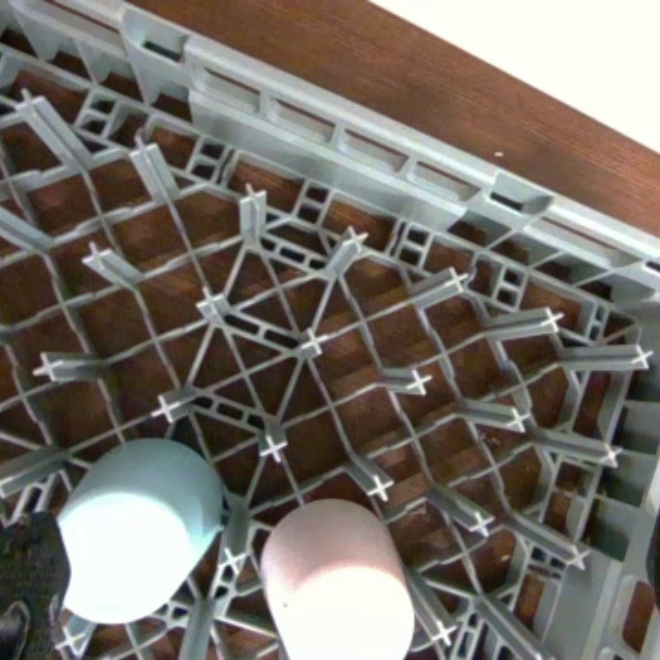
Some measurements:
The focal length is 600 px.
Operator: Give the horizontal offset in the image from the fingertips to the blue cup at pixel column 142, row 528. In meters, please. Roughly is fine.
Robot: 0.09 m to the left
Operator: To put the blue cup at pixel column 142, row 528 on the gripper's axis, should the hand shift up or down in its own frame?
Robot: down
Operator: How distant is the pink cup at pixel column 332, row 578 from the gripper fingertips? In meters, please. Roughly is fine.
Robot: 0.18 m
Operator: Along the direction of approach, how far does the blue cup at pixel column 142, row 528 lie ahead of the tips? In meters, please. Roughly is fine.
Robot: 0.11 m
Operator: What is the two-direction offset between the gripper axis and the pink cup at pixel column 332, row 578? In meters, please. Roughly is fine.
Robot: 0.01 m to the left, 0.14 m down
